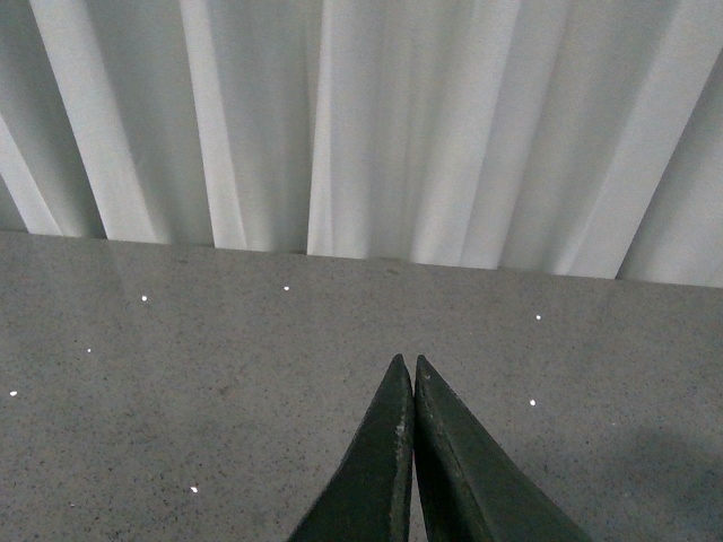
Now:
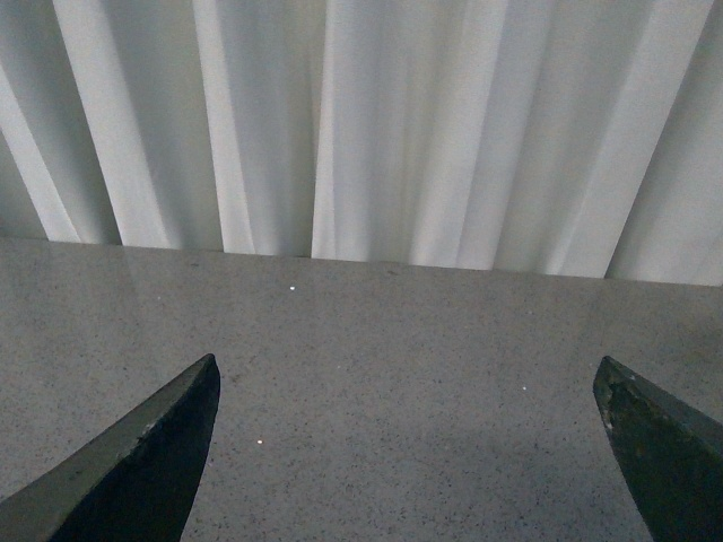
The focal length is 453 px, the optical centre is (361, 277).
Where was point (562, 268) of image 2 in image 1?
[571, 267]
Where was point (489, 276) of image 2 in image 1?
[495, 276]
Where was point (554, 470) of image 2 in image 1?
[565, 497]
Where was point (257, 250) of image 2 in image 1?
[249, 245]
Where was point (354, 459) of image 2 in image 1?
hidden
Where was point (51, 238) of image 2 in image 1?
[30, 231]
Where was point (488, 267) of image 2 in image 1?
[494, 265]
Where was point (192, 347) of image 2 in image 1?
[178, 354]
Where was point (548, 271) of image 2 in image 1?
[557, 271]
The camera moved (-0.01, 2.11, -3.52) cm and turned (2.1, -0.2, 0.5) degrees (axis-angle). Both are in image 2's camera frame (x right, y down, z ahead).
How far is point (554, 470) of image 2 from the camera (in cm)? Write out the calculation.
Same point in image 1: (565, 497)
Lens distortion: small
Without the rotation = (565, 497) rotated by (-2.1, 0.2, -0.5) degrees = (573, 516)
Disparity in y = 516 − 470 = 46 px
Pixels from centre = 516 − 277 = 239 px
Depth = (focal length × move down − pixels from centre × move ahead) ÷ disparity = (453 × 2.11 − 239 × (-3.52)) ÷ 46 = (955.83 − (-841.28)) ÷ 46 = 1797.11 ÷ 46 = 39.1 cm
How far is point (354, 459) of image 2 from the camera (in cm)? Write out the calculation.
Same point in image 1: hidden, so can't triangulate
Estimated depth ≈ 38.7 cm
